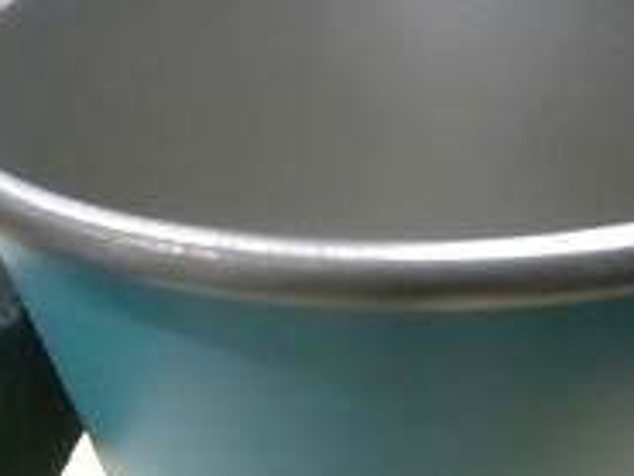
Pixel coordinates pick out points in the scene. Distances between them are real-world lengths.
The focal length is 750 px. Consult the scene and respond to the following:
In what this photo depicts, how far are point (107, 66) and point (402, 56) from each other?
0.149 feet

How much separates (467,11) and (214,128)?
4.0 centimetres

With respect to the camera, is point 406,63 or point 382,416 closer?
point 382,416

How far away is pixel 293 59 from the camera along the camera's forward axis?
0.113 meters

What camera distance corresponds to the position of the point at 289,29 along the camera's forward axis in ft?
0.363

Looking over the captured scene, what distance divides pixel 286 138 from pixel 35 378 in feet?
0.179

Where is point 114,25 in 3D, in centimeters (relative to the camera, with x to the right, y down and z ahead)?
(-2.5, -2.7, 9.2)

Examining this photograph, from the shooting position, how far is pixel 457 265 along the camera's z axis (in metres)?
0.040

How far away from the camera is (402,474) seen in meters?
0.051

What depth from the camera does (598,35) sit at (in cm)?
9.5

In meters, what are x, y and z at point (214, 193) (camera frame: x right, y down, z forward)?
(-0.015, -0.007, 0.111)

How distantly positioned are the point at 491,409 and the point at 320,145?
0.078m

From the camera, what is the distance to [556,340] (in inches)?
1.74

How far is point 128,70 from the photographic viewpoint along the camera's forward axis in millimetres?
94

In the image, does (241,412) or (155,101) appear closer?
(241,412)

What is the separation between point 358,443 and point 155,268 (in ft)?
0.059

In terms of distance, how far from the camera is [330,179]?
0.123m

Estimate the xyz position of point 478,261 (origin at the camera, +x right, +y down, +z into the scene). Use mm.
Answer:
(9, 1, 40)

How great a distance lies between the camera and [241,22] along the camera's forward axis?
106 millimetres

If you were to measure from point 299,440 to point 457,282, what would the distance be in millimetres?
18

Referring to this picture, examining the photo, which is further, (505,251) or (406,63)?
(406,63)
